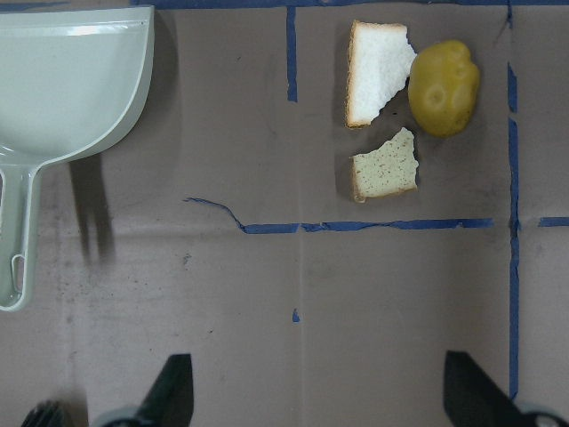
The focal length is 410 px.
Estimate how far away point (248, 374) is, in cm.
44.8
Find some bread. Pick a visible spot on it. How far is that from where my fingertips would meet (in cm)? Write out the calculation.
Where the fingertips would meet: at (316, 362), depth ≈ 16.0 cm
Bread: at (382, 55), depth ≈ 42.2 cm
Ahead = object depth − fingertip depth = 42.2 − 16.0 = 26.2 cm
Right of the fingertips ≈ 8.7 cm
Down from the fingertips ≈ -21.9 cm
Straight-line distance = √(ahead² + right² + down²) = √(26.2² + 8.7² + (-21.9)²) = 35.2 cm
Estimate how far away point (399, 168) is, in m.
0.426
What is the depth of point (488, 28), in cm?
44.2
